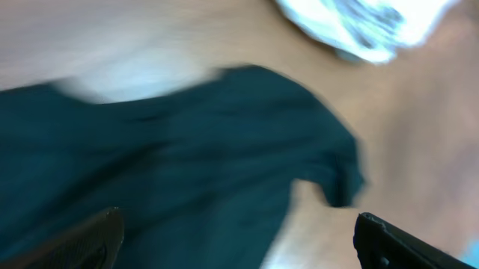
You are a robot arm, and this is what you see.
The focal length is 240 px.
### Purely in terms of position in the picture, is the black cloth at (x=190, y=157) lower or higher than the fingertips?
higher

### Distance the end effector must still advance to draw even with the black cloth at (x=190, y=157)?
186mm

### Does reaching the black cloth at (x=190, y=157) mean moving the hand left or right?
left

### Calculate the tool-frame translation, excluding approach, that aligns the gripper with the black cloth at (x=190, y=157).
61mm to the left, 84mm down

